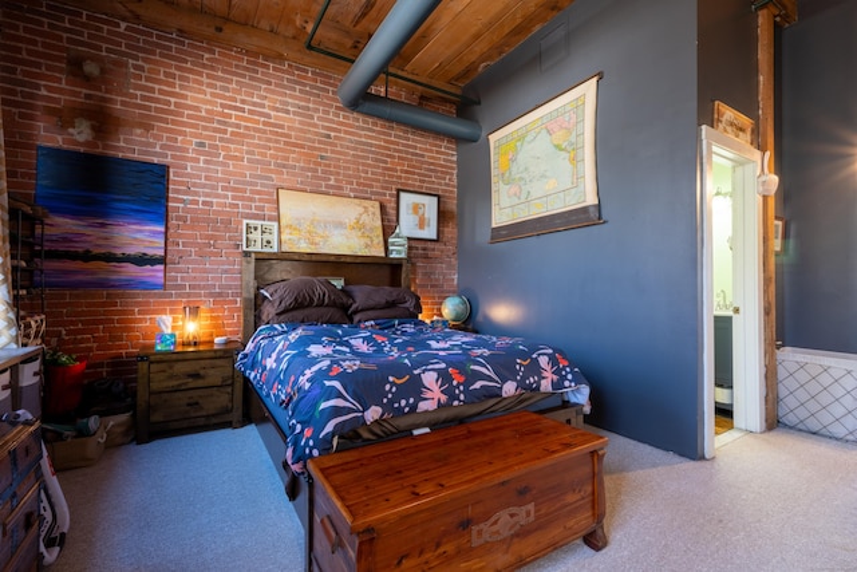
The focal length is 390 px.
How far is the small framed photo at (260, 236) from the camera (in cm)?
356.8
